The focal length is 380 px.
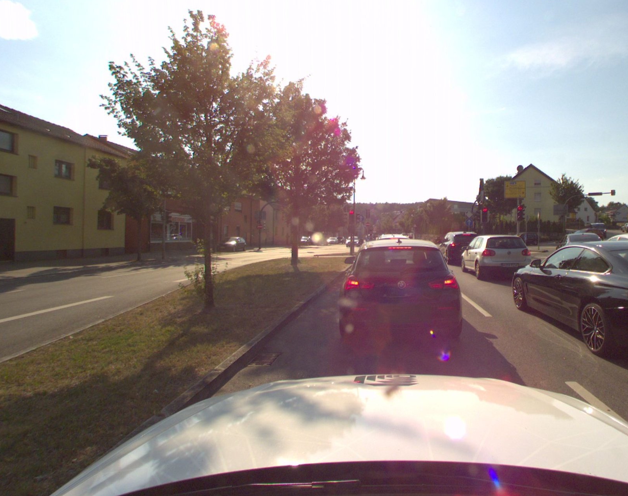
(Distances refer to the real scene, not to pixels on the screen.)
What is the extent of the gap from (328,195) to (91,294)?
29.0 ft

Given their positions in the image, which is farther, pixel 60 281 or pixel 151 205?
pixel 151 205

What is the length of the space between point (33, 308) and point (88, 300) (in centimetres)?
101

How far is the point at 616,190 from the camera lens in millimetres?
43172

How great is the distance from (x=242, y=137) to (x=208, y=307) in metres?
3.22

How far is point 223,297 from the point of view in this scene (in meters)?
8.90

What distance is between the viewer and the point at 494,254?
11.2 meters

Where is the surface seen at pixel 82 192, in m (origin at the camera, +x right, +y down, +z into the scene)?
(-14.28, -3.56, 27.05)

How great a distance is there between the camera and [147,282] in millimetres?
13802

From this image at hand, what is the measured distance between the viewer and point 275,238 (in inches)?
2559

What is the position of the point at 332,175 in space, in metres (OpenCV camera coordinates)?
(1.01, -3.26, 17.20)

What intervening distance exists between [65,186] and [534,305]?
27.2 m

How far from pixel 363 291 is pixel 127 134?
426cm

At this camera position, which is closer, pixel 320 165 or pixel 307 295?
pixel 307 295

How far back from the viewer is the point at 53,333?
6.81m

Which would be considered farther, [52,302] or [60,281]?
[60,281]

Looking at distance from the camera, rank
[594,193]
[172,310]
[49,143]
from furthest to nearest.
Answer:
[594,193] > [49,143] > [172,310]

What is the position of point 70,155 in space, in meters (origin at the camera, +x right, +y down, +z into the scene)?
(-14.46, -5.65, 26.03)

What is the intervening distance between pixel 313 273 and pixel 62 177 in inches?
784

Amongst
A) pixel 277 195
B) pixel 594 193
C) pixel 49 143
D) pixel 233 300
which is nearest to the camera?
pixel 233 300

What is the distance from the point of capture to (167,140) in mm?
7048

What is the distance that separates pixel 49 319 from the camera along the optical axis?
8.09m

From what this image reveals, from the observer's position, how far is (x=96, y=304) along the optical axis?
9.76 metres
